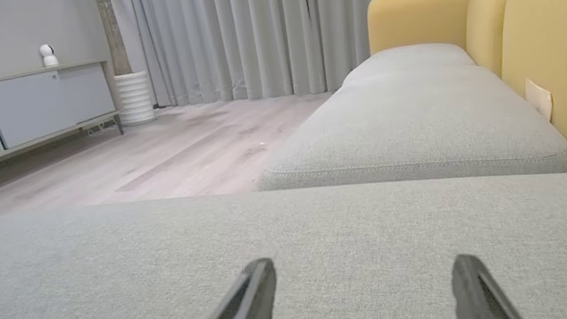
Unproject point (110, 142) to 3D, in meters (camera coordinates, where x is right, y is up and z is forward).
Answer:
(-1.122, 0.093, 3.164)

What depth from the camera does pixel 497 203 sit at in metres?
0.39

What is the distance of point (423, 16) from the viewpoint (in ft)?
9.19

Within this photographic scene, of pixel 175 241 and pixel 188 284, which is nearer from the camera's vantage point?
pixel 188 284

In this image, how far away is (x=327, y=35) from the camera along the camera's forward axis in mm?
3939

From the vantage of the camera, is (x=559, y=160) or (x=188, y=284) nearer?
(x=188, y=284)

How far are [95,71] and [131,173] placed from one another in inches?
48.43

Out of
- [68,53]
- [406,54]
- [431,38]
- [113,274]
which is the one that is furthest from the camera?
[68,53]

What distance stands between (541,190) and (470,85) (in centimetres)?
80.5

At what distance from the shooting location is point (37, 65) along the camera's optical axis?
330.0cm

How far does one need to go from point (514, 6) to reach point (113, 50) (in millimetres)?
3047

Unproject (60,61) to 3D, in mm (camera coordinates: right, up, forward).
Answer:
(-1536, 661, 3490)

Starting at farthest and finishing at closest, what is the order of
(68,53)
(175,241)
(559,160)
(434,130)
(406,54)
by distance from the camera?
(68,53) > (406,54) > (434,130) > (559,160) > (175,241)

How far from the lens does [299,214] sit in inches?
17.29

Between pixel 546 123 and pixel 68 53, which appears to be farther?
pixel 68 53

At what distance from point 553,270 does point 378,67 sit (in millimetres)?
1785

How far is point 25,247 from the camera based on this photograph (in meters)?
0.49

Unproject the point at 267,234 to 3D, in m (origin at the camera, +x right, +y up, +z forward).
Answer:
(-0.015, -0.068, 0.402)

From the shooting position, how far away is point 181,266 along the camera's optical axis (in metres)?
0.38

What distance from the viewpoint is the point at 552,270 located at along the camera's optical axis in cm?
27.1

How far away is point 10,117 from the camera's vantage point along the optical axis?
8.352 ft

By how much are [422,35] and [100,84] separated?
214.4 centimetres

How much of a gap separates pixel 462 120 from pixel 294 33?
3359 mm
